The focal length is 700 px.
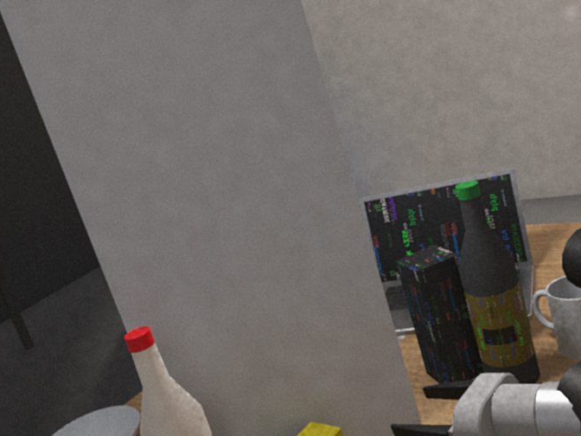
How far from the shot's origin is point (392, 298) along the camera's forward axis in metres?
1.386

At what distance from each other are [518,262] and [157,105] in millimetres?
829

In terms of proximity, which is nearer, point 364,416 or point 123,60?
point 123,60

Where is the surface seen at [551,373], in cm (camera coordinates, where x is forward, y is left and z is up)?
(101.0, -37.4, -22.3)

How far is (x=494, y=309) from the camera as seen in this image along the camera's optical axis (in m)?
0.962

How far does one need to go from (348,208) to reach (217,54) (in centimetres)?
25.3

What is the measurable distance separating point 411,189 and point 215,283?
2.132 ft

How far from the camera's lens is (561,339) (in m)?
1.032

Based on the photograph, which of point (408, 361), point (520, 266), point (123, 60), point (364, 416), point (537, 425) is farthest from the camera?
point (520, 266)

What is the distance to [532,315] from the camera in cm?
117.1

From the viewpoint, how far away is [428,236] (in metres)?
1.410

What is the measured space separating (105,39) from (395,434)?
544 mm

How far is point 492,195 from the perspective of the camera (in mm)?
1351

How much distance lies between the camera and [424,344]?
3.515 feet

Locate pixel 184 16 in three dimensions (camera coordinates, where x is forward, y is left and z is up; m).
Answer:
(0.804, 0.121, 0.230)

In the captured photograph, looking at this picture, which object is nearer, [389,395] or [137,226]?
[137,226]

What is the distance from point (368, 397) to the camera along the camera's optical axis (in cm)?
95.8
